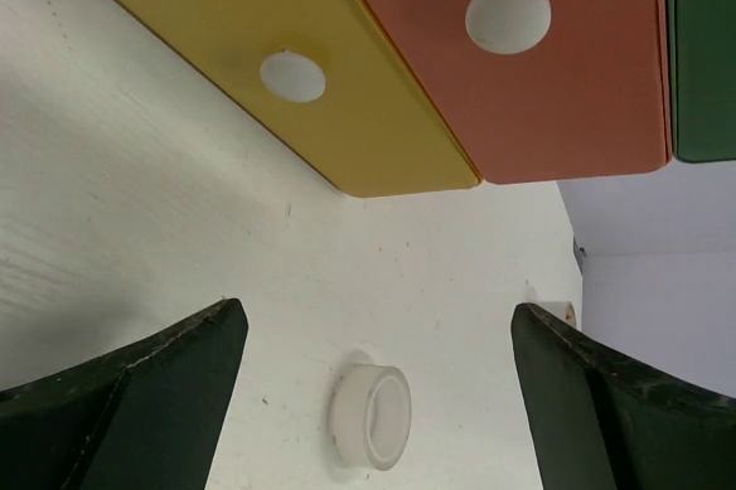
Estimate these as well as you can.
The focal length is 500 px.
### how far ahead along the gripper direction is the white round knob at pixel (508, 18)
Roughly 4.2 centimeters

### The white round knob at pixel (508, 18) is on the left or the right of the end effector?
Right

